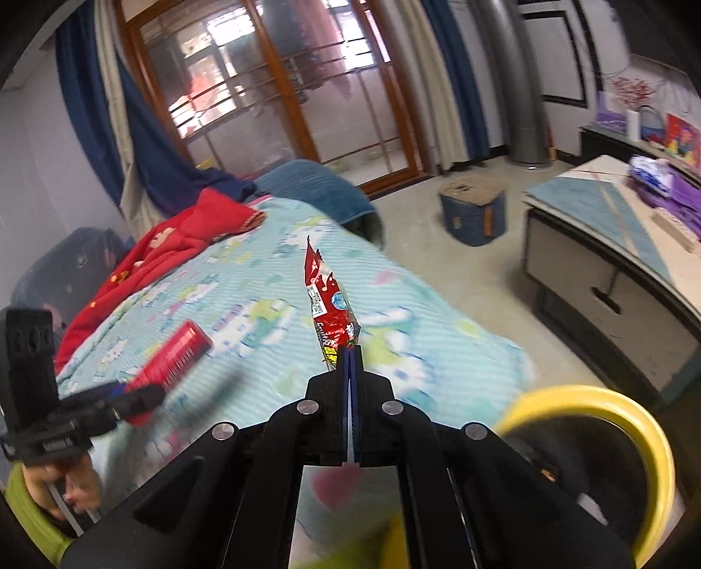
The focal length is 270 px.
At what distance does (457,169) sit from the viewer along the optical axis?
1864 mm

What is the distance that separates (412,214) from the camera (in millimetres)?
1556

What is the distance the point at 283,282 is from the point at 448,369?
0.227 metres

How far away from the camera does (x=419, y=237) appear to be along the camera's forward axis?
4.439ft

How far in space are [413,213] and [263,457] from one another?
163.8 centimetres

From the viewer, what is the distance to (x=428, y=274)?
43.93 inches

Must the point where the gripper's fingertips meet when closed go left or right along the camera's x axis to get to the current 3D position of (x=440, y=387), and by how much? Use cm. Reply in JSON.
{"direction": "right", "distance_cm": 6.2}

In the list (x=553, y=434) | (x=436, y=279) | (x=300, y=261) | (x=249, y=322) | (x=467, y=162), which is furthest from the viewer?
(x=467, y=162)

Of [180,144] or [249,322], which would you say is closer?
[249,322]

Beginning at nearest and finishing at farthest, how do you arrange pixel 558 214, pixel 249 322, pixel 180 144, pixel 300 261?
pixel 249 322 < pixel 300 261 < pixel 558 214 < pixel 180 144

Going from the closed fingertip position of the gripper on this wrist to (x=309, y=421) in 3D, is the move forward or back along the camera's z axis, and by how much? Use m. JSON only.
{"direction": "back", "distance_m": 0.056}

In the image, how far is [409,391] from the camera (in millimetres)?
170

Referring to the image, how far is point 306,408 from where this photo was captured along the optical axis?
0.256 feet

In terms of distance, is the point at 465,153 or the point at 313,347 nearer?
the point at 313,347

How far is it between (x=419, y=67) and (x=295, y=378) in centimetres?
203.7

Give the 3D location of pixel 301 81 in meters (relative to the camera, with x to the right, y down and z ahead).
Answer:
(-0.317, -1.397, 1.413)

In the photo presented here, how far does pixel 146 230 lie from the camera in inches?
43.03

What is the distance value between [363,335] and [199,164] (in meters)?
1.847

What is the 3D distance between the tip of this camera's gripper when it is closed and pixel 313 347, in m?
0.113

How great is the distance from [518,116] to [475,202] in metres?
1.253

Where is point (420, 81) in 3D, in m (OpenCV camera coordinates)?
(0.504, -1.443, 1.424)

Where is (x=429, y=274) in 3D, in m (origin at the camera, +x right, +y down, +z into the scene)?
(0.345, -0.054, 1.116)

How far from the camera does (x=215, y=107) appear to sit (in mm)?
1322

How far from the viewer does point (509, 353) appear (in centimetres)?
18.3

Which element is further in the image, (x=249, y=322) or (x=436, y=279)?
(x=436, y=279)

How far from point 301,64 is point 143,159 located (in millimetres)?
1182

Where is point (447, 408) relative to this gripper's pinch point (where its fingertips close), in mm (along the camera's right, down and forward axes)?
(64, 43, 26)
